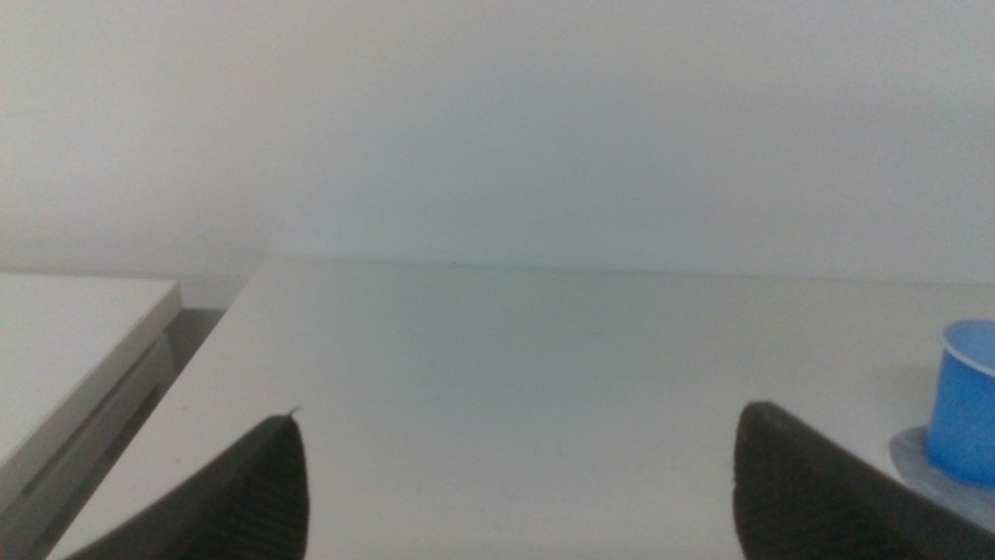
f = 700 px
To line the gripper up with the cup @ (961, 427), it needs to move 0.25 m to the right.
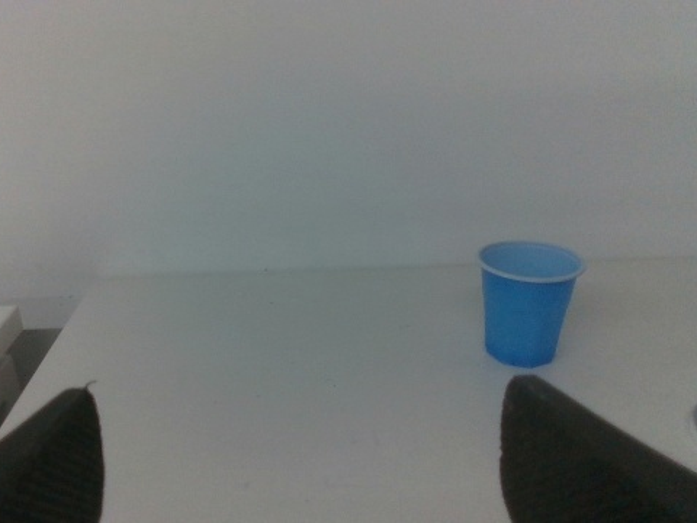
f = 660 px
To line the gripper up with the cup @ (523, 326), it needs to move 0.17 m to the right.
